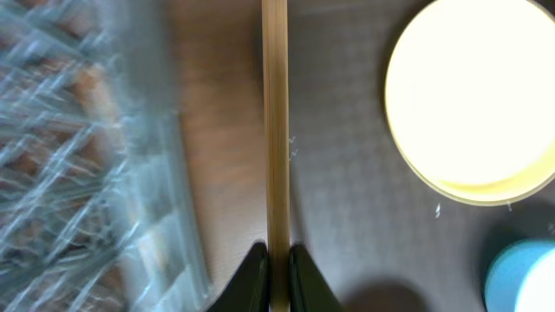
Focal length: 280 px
The nearer to the camera, of the point at (x=262, y=246) and the point at (x=136, y=113), is the point at (x=262, y=246).
The point at (x=40, y=226) lies at a distance from the point at (x=454, y=39) of about 386 millimeters.
From the viewpoint of this photo, the point at (x=453, y=31) is 251 millimeters away.
